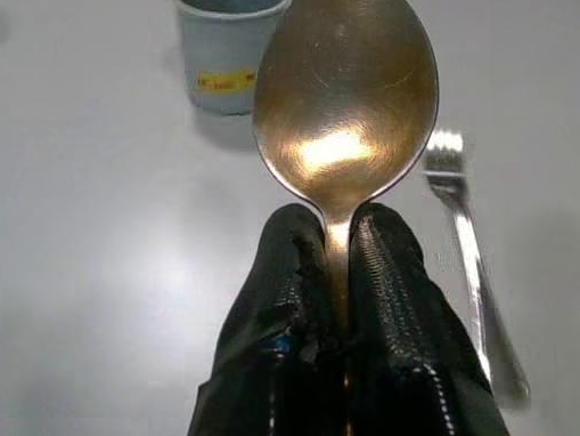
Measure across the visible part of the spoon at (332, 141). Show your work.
Actual size ≈ 4.2 cm
Endpoints: (254, 109), (405, 172)
Size in the image = √((405 − 254)² + (172 − 109)²) = 164 px
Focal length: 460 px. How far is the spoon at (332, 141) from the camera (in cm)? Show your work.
Depth = focal length × actual size / size in the image = 460 × 4.2 / 164 = 11.8 cm
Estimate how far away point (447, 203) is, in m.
0.279
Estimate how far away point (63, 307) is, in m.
0.220
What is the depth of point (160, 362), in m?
0.204
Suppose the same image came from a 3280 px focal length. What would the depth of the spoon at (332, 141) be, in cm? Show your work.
Depth = focal length × actual size / size in the image = 3280 × 4.2 / 164 = 84.0 cm
